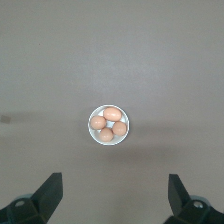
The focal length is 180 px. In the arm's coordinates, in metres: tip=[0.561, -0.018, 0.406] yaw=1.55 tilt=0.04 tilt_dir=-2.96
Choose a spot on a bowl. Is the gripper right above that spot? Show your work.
Bowl: at (108, 124)
Spot straight below the gripper: (125, 123)
Error right in the picture ~ -0.052 m
Error up in the picture ~ -0.006 m
Picture right, in the arm's axes = (cos(yaw), sin(yaw)) = (cos(1.55), sin(1.55)) = (0.021, 1.000)
Picture up, in the arm's axes = (-sin(yaw), cos(yaw)) = (-1.000, 0.021)
Move = error right * picture right + error up * picture up = -0.052 * (0.021, 1.000) + (-0.006) * (-1.000, 0.021) = (0.005, -0.052) m
New position = tip + move = (0.561, -0.018) + (0.005, -0.052) = (0.566, -0.070) m
Length of the move = sqrt(0.005**2 + (-0.052)**2) = 0.052 m
Lined up (within 0.02 m)? 0.052 >= 0.02, so no
